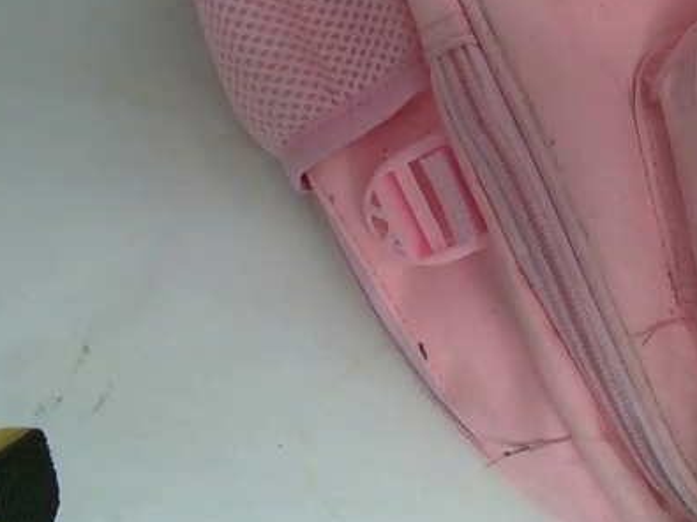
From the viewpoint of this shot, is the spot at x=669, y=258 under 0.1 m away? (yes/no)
No
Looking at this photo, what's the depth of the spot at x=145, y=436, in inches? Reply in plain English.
The distance from the camera to the spot at x=145, y=436 is 8.8 in.
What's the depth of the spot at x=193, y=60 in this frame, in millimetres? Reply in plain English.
Along the camera's viewing axis, the spot at x=193, y=60 is 234 mm out.
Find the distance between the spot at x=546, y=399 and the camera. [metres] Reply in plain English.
The spot at x=546, y=399 sits 0.192 m from the camera.
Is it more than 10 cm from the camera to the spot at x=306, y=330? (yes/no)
Yes
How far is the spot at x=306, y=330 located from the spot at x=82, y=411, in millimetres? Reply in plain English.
Straight-line distance, the spot at x=306, y=330 to the spot at x=82, y=411: 74 mm.
